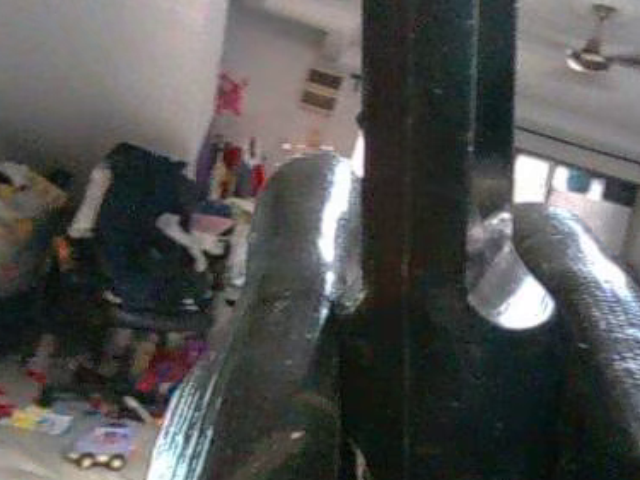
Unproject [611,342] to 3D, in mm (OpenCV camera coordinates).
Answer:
(27, 9, 62)

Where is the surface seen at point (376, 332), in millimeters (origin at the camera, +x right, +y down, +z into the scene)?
(5, 8, 63)

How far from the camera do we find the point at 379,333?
0.063 meters

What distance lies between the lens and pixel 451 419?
0.205ft

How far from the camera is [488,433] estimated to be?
0.205ft

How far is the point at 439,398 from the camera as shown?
0.062 meters

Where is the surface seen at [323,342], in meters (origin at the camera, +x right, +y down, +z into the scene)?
(0.000, 0.009, 0.064)

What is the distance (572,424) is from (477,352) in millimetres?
11

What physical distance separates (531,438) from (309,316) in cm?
2.3

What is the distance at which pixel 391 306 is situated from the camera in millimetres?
62

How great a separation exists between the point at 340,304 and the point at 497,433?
0.061ft

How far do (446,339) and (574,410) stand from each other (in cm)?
1.4

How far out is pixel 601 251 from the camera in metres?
0.076

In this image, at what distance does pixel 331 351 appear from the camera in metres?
0.064

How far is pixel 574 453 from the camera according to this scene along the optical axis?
0.200 feet

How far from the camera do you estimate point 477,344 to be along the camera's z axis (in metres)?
0.060
